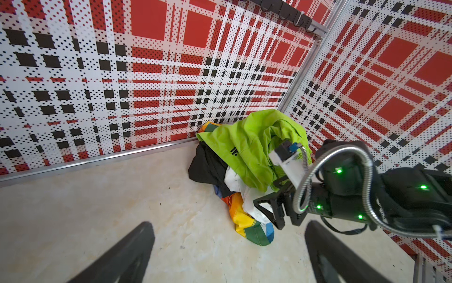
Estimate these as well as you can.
the black garment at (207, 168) forward separation from the jaw tips along the approach axis: 315 millimeters
fingertips → the cloth at (242, 143): 398 millimeters
the black garment horizontal side vs hand: left
